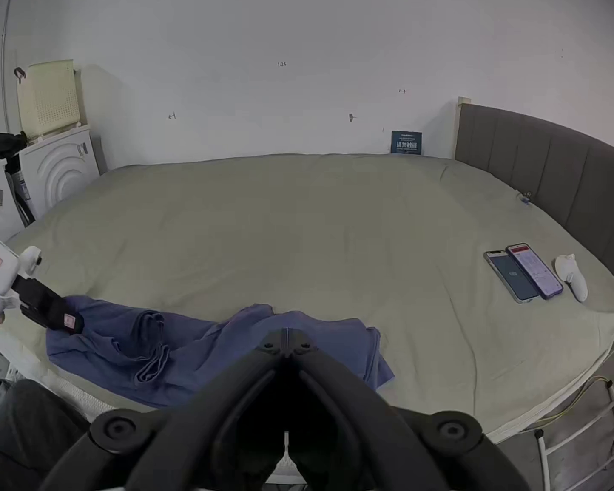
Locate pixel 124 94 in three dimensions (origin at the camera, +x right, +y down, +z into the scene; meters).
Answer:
(-1.075, -0.881, 0.956)

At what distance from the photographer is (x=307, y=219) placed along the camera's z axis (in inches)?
22.27

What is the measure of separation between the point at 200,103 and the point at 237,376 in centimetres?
135.1

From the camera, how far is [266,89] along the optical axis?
3.316 feet

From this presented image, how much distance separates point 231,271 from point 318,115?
98.2 centimetres

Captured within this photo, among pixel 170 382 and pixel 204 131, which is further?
pixel 204 131

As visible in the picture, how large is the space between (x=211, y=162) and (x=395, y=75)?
3.377 ft

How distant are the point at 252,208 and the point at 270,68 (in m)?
0.831

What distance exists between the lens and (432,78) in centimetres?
94.3

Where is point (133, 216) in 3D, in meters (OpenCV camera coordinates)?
(-0.513, -0.077, 0.590)

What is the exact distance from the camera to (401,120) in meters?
1.085

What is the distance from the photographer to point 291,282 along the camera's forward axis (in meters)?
0.396

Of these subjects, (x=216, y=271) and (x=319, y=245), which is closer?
(x=216, y=271)

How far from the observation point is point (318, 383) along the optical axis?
71 mm

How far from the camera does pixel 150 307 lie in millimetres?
334

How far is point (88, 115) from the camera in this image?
3.255ft

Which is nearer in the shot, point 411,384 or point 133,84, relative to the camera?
point 411,384

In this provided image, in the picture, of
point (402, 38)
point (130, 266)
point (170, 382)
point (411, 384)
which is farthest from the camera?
point (402, 38)

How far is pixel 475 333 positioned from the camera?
0.292 meters

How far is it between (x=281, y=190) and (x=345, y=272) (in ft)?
1.292

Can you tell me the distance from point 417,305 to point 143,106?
5.144 ft

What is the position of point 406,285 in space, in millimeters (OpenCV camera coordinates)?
(168, 69, 384)

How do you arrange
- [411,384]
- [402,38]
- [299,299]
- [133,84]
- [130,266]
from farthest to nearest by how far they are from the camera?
1. [133,84]
2. [402,38]
3. [130,266]
4. [299,299]
5. [411,384]
